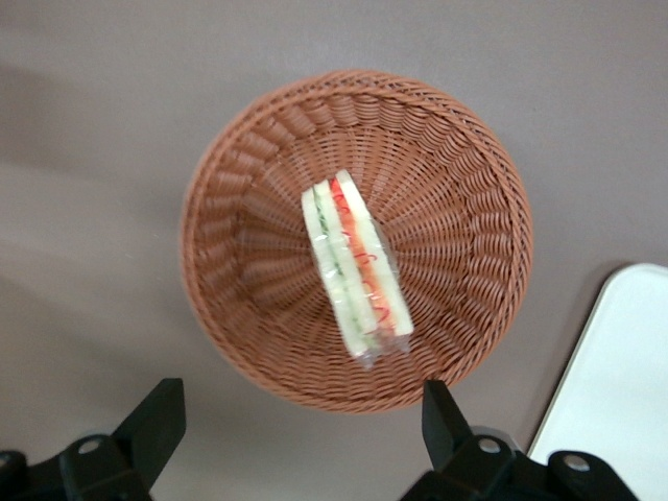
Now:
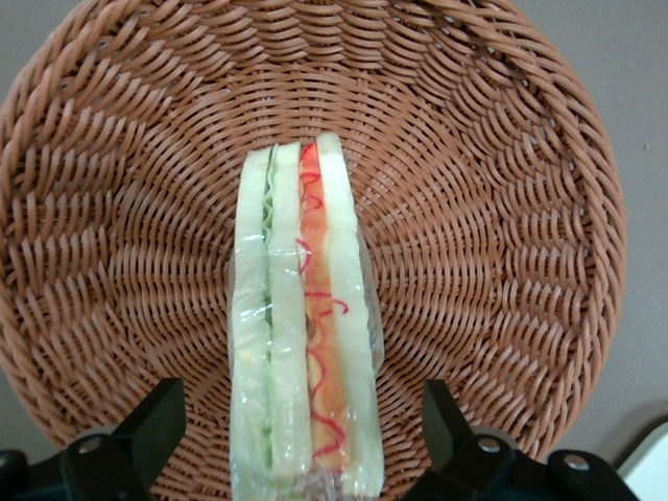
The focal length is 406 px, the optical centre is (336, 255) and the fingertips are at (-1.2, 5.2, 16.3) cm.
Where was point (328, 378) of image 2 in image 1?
[375, 290]
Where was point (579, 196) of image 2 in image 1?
[507, 206]
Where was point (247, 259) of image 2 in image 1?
[321, 248]
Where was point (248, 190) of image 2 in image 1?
[309, 214]
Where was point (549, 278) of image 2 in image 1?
[495, 253]
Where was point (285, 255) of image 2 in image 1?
[338, 241]
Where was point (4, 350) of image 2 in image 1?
[198, 308]
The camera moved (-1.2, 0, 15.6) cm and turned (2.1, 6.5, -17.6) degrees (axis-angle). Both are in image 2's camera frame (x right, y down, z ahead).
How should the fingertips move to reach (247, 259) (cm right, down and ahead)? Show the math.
Match in image 1: (321, 248)
Lens distortion: small
With the camera's turn undone = (321, 248) rotated by (-2.1, -6.5, 17.6) degrees = (276, 251)
Disparity in x = 276 - 247 = 29 px
Pixels from centre = 276 - 336 = -60 px
Depth = (focal length * move right - pixels from centre * move ahead) / disparity = (406 * (-1.2) - (-60) * 15.6) / 29 = (-487.2 - (-936)) / 29 = 448.8 / 29 = 15.5 cm
Right of the camera = (x - centre x) * depth / focal length = (247 - 336) * 15.5 / 406 = -3.4 cm
Down from the camera = (y - centre y) * depth / focal length = (259 - 255) * 15.5 / 406 = 0.2 cm
Offset = (right, down, depth) - fingertips = (-3.4, 0.2, 15.5) - (-1.2, 5.2, 16.3) = (-2.2, -5.0, -0.8) cm
If I closed now, would that point be between the fingertips? no
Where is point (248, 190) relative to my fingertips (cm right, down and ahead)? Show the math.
Match in image 1: (309, 214)
Lens distortion: small
With the camera's turn undone = (309, 214) rotated by (-2.1, -6.5, 17.6) degrees = (275, 215)
Disparity in x = 275 - 248 = 27 px
Pixels from centre = 275 - 336 = -61 px
Depth = (focal length * move right - pixels from centre * move ahead) / disparity = (406 * (-1.2) - (-61) * 15.6) / 27 = (-487.2 - (-951.6)) / 27 = 464.4 / 27 = 17.2 cm
Right of the camera = (x - centre x) * depth / focal length = (248 - 336) * 17.2 / 406 = -3.7 cm
Down from the camera = (y - centre y) * depth / focal length = (190 - 255) * 17.2 / 406 = -2.8 cm
Offset = (right, down, depth) - fingertips = (-3.7, -2.8, 17.2) - (-1.2, 5.2, 16.3) = (-2.5, -8.0, 0.9) cm
If I closed now, would that point be between the fingertips? no
